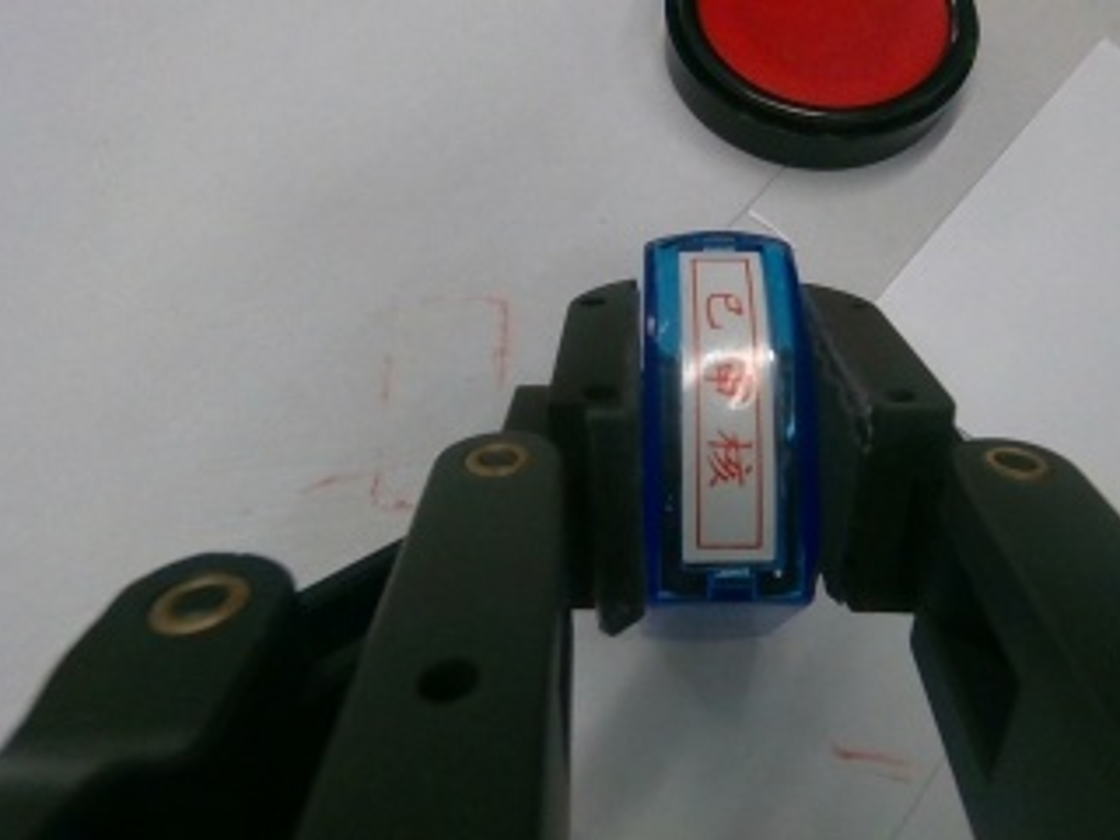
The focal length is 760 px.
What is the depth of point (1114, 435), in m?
0.148
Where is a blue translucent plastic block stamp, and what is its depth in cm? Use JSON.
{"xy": [729, 362], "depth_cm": 10.1}
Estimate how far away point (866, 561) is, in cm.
9.2
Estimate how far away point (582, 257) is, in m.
0.158
